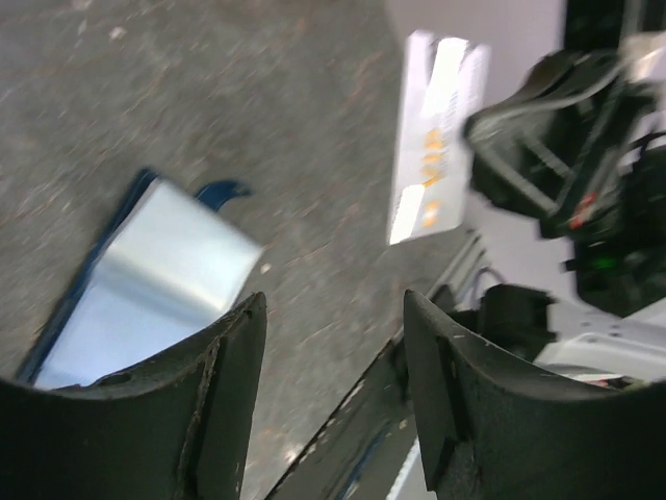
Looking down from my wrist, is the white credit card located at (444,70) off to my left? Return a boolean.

False

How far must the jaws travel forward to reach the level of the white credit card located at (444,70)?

8cm

